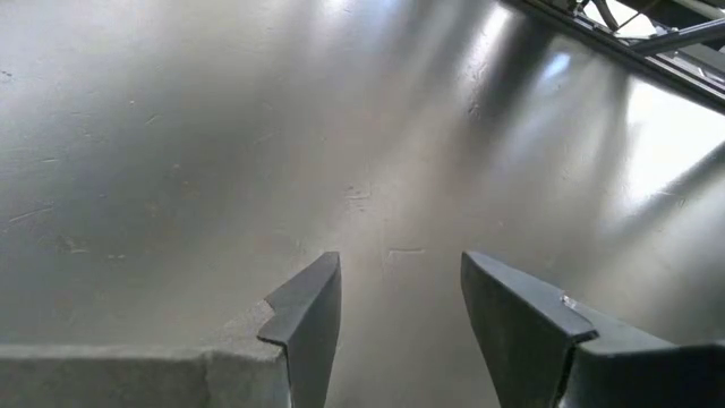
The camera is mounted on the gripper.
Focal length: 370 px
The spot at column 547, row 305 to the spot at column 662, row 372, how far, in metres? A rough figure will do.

Best guess: 0.03m.

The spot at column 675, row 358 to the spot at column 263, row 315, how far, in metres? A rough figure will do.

Best guess: 0.06m.

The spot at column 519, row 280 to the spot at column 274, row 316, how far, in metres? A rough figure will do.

Best guess: 0.05m.

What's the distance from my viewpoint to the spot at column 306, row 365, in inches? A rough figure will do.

Its depth is about 3in.

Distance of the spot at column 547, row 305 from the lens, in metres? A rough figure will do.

It's roughly 0.07m from the lens.

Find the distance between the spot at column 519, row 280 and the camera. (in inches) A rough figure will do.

3in.

